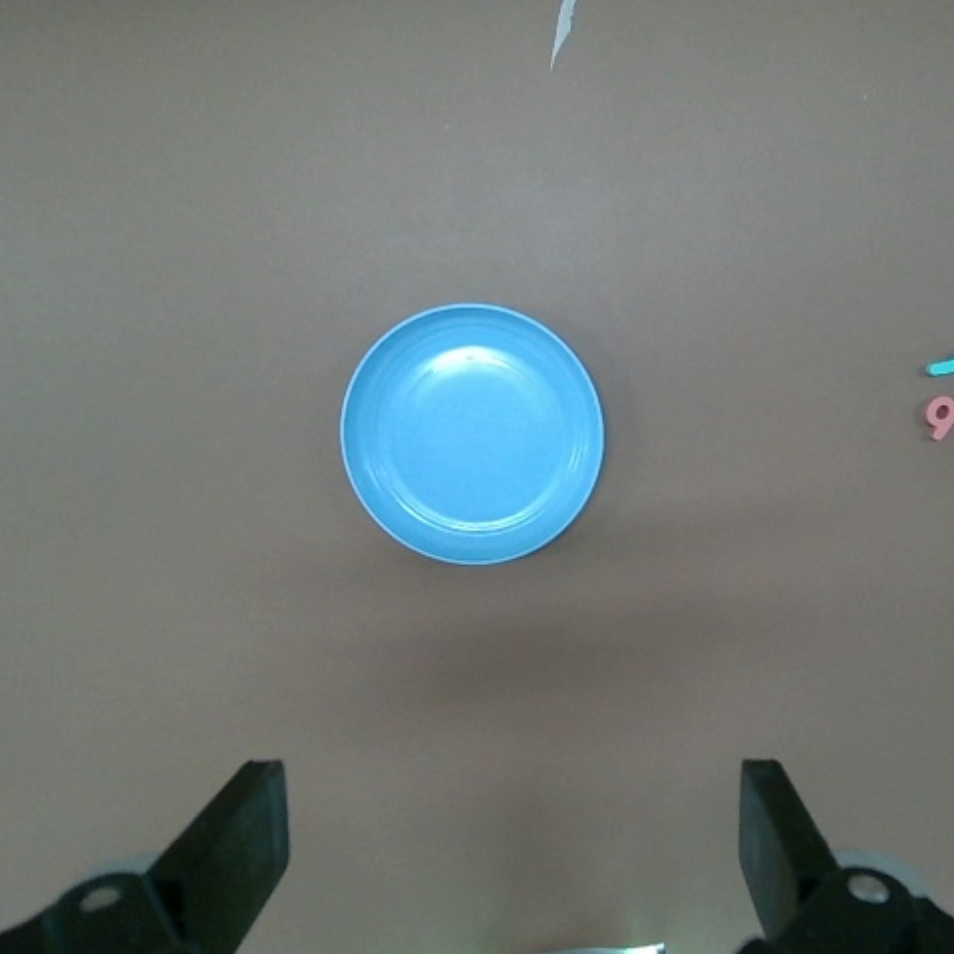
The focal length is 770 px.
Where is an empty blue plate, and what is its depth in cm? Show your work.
Pixel: (472, 432)
Edges: (340, 435), (605, 435)
Size in pixels = 605 - 340 = 265 px
True size ≈ 19.8 cm
Distance = focal length × true size / size in pixels = 770 × 19.8 / 265 = 57.5 cm
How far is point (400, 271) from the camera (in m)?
0.581
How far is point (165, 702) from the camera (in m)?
0.634
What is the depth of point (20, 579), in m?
0.614
